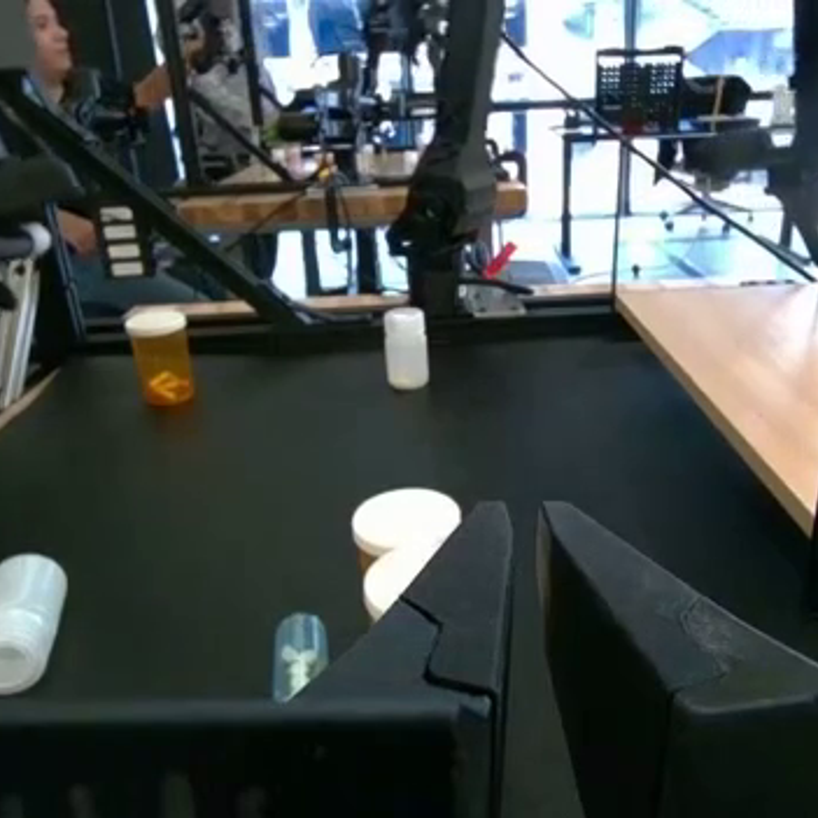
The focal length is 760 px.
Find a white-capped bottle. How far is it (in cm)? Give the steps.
Pixel: (409, 374)
Opposite edges: (406, 308), (406, 388)
Size in the image = 388 − 308 = 80 px
Actual size ≈ 6.6 cm
Depth = focal length × actual size / size in the image = 760 × 6.6 / 80 = 62.7 cm
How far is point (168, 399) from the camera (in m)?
0.616
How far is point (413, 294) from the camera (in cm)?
73.0
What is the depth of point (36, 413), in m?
0.618
